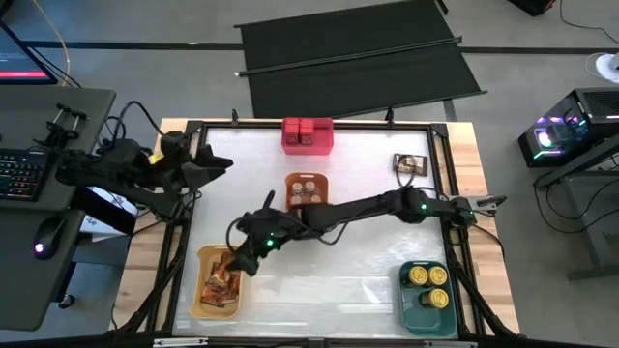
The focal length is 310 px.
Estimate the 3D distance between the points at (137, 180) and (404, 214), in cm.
58.8
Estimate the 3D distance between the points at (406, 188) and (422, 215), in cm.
7.3
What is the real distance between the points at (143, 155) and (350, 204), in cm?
44.6
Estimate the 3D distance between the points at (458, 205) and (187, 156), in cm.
74.6
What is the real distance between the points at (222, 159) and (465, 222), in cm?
71.2
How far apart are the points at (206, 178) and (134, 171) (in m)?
0.138
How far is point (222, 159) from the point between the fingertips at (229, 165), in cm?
2.9
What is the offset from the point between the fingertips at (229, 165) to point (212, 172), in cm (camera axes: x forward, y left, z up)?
-2.3, 2.8, -1.4
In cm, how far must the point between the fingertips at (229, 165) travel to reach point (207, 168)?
4.5
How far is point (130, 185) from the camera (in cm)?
68.4
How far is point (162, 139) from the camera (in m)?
0.595
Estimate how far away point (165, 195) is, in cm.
56.4
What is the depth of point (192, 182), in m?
0.604
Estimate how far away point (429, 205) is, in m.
0.783
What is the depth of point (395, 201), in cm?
69.7
